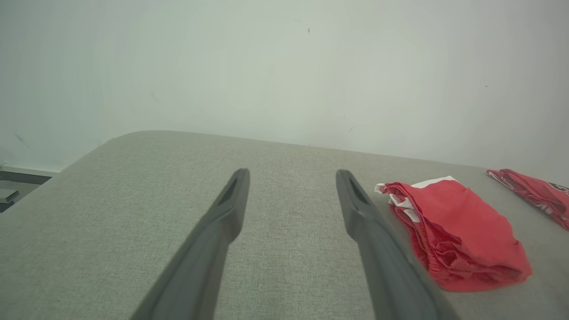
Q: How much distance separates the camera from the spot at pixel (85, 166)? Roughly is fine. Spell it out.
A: thirty-four centimetres
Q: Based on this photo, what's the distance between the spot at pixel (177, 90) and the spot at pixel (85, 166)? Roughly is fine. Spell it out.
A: thirty-five centimetres
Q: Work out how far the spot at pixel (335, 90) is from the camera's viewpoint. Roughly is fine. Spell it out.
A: sixty-three centimetres
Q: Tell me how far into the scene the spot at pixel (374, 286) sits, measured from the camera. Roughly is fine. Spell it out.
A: seven centimetres
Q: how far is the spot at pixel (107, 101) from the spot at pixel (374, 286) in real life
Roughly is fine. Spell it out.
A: eighty-one centimetres
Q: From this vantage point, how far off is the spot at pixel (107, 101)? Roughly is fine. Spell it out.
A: sixty-one centimetres
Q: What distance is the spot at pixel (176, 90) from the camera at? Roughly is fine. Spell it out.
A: sixty-one centimetres
